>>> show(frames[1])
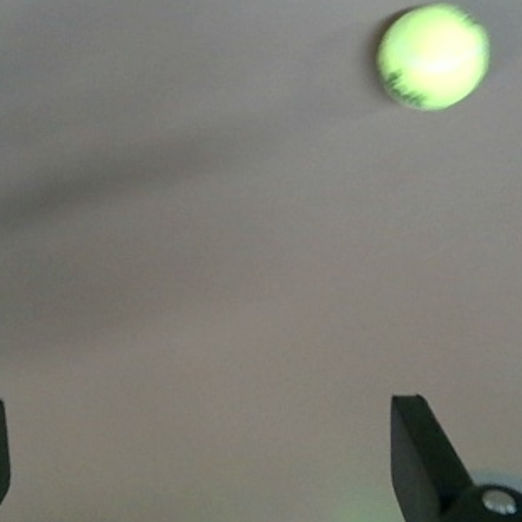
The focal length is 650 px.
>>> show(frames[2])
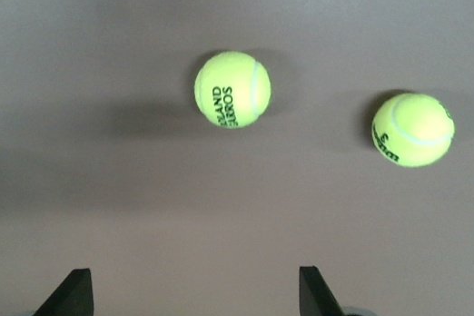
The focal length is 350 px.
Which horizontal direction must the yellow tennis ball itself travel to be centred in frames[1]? left
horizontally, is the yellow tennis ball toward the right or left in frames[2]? right
